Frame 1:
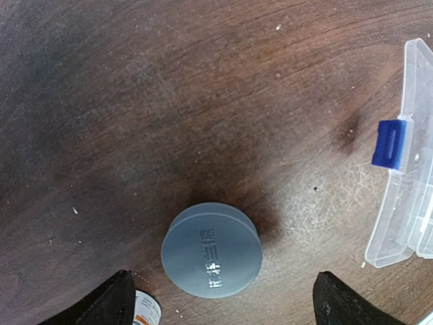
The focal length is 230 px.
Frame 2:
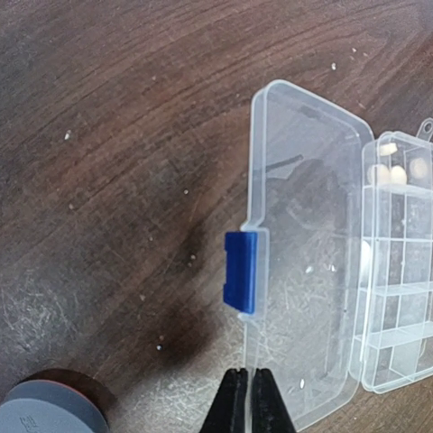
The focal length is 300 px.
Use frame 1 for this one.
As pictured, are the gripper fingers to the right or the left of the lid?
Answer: Left.
